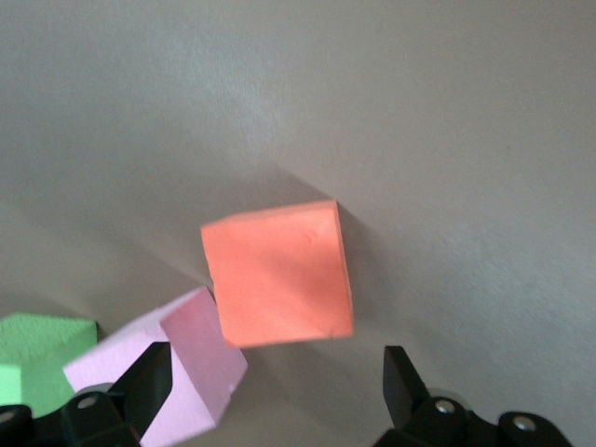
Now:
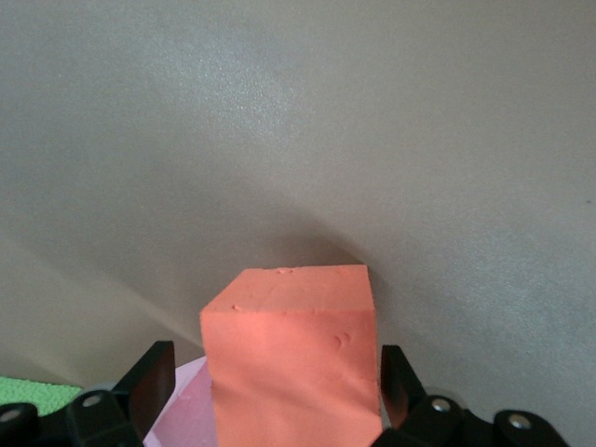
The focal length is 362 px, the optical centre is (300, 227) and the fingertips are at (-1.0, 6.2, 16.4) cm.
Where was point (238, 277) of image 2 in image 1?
[228, 216]
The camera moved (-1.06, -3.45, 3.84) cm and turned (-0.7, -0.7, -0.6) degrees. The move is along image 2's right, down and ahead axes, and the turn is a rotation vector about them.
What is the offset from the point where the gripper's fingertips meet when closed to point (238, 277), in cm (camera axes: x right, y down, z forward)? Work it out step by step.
In image 1: (228, 216)
Lens distortion: small
Corrected for the turn = (228, 216) rotated by (0.7, 0.7, 0.6) degrees = (233, 211)
Parallax in y = 211 − 277 = -66 px
Pixels from centre = 211 − 227 = -16 px
Depth = (focal length × move down − pixels from centre × move ahead) ÷ parallax = (362 × (-3.45) − (-16) × 3.84) ÷ (-66) = (-1248.9 − (-61.44)) ÷ (-66) = -1187.46 ÷ (-66) = 18.0 cm
Right of the camera = (x − centre x) × depth ÷ focal length = (238 − 300) × 18.0 ÷ 362 = -3.1 cm
Down from the camera = (y − centre y) × depth ÷ focal length = (277 − 227) × 18.0 ÷ 362 = 2.5 cm
Offset = (right, down, depth) − fingertips = (-3.1, 2.5, 18.0) − (-1.0, 6.2, 16.4) = (-2.1, -3.7, 1.6) cm
Would closing now pinch that exact spot? no
